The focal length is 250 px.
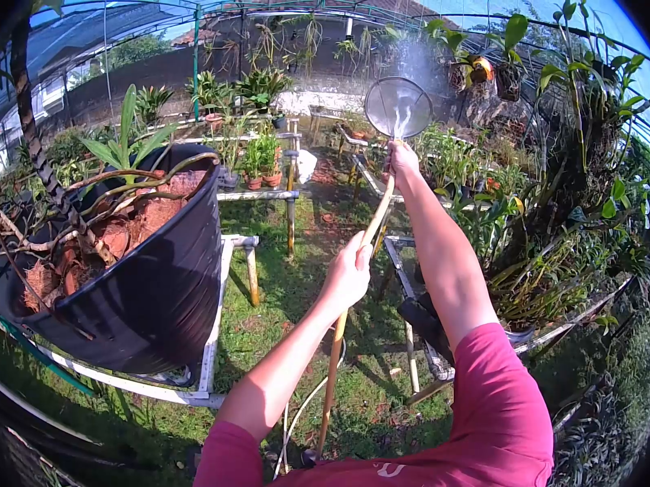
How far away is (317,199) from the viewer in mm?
2731

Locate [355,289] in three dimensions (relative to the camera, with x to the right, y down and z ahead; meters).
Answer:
(0.047, 0.070, 0.376)

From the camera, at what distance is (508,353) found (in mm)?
208

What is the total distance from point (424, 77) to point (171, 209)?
11.405 feet

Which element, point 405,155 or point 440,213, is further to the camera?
point 405,155

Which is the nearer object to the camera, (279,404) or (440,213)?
(279,404)

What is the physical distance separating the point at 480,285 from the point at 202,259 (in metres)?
0.346

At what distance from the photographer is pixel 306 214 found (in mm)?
2533

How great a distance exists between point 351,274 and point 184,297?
239mm

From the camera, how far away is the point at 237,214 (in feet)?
7.871

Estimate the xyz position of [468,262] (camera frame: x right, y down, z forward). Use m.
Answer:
(0.212, 0.027, 0.326)

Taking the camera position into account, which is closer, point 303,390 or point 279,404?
point 279,404

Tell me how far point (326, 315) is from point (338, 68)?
479.9cm

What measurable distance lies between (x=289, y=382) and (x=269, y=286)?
5.246 ft

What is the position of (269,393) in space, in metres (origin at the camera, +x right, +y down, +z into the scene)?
(-0.073, 0.200, 0.285)

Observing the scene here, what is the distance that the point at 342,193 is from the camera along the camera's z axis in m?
2.869

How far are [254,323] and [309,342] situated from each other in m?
1.429

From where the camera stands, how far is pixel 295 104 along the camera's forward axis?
432.1 centimetres

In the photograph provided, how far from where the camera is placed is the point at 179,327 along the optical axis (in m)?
0.236

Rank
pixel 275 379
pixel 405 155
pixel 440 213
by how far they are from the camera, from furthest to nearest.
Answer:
pixel 405 155 → pixel 440 213 → pixel 275 379

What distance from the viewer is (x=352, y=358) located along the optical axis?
1.498m

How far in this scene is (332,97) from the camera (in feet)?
13.685

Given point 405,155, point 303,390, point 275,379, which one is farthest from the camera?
point 303,390
